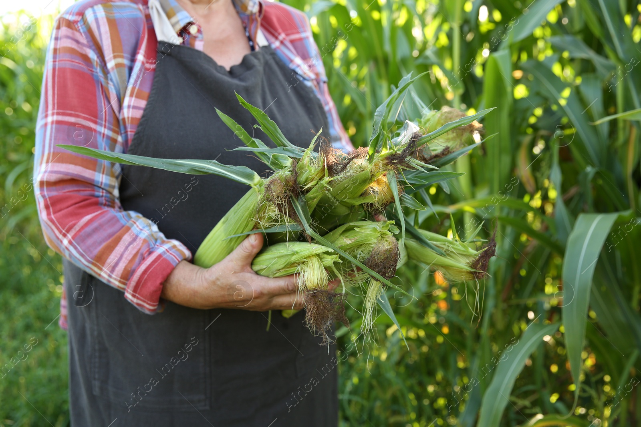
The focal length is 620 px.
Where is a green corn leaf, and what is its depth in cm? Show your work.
Position in the image: (172, 165)
Edge pixels: (59, 146), (259, 177)
Apparent size = sqrt((259 - 59)^2 + (177 - 146)^2) = 202 px
Real size ≈ 24.2 cm
Distance = focal length * real size / apparent size = 620 * 24.2 / 202 = 74.3 cm
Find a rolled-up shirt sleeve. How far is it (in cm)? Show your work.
Position in the image: (90, 179)
Edge pixels: (57, 20), (142, 310)
Apparent size = sqrt((142 - 57)^2 + (310 - 20)^2) = 302 px
Real size ≈ 40.0 cm
Distance = focal length * real size / apparent size = 620 * 40.0 / 302 = 82.1 cm
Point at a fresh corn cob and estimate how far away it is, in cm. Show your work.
Position in the image: (454, 257)
Edge pixels: (405, 246), (486, 265)
Apparent size = sqrt((486 - 405)^2 + (265 - 246)^2) = 83 px
Real size ≈ 11.1 cm
Distance = focal length * real size / apparent size = 620 * 11.1 / 83 = 82.9 cm
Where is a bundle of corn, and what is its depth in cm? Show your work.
Position in the image: (329, 207)
Edge pixels: (63, 146), (490, 251)
Apparent size = sqrt((490 - 63)^2 + (251 - 146)^2) = 440 px
Real size ≈ 52.9 cm
Distance = focal length * real size / apparent size = 620 * 52.9 / 440 = 74.5 cm
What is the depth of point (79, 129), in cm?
81.6
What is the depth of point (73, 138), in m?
0.82
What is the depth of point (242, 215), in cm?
79.5
